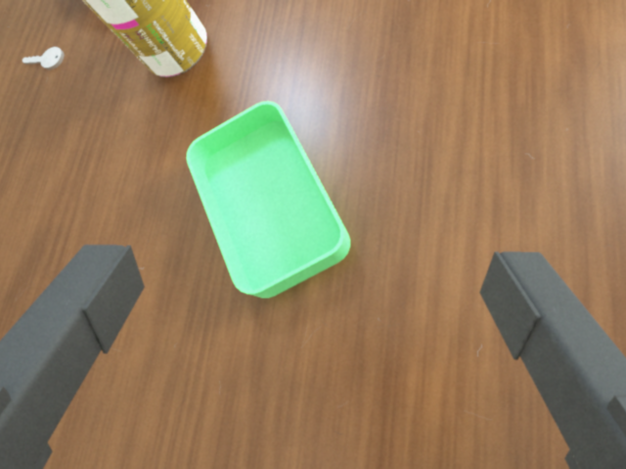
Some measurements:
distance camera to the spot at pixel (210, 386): 26.2 cm
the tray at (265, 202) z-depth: 28.7 cm
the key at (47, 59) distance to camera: 39.7 cm
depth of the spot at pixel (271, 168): 29.4 cm
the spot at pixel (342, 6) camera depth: 32.4 cm
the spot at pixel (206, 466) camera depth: 24.8 cm
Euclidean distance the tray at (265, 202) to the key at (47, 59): 31.5 cm
